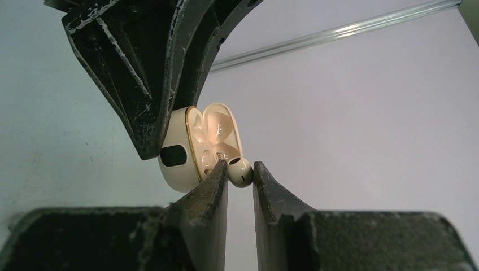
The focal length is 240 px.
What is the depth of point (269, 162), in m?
0.803
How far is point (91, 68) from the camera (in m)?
0.134
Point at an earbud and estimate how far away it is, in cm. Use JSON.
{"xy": [240, 169], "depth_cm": 13.8}
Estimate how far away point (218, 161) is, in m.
0.141
